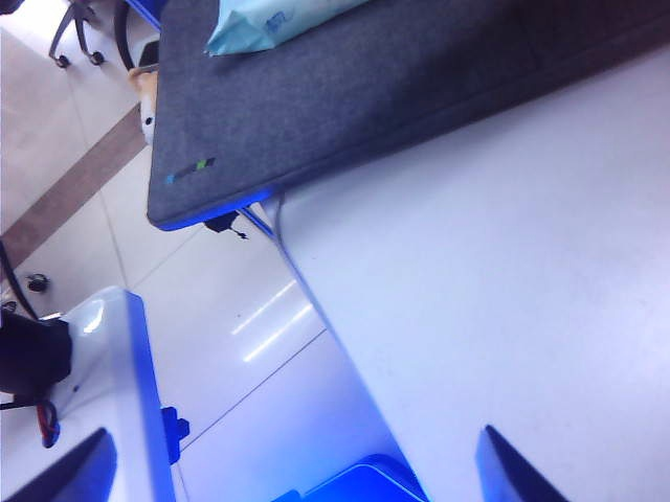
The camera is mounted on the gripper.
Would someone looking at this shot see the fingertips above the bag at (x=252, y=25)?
No.
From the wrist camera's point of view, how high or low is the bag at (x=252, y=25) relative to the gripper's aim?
It's 3.5 centimetres up.
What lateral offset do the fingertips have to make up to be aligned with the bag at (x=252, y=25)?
6.9 centimetres left, roughly.
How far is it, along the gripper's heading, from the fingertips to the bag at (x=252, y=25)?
Estimated 35.5 centimetres.
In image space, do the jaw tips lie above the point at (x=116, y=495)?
Yes.
